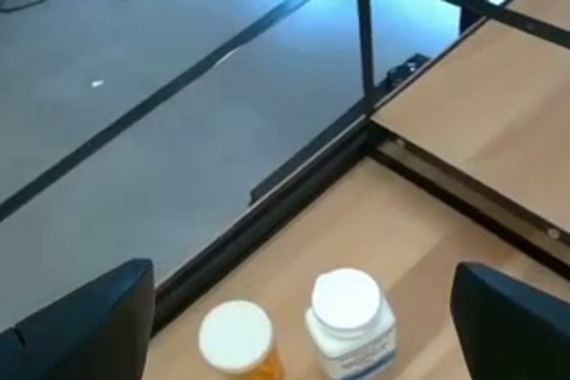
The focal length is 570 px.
Which edge of the image, right or left, should be trimmed inward to remove the white bottle at (349, 318) while keeping the matt white cap at (237, 332)?
[1] right [2] left
=> [1] right
If you edit the photo so the white bottle at (349, 318) and the matt white cap at (237, 332) trade places, would the white bottle at (349, 318) then be on the left or right of the matt white cap at (237, 332)?
[1] left [2] right
=> [1] left
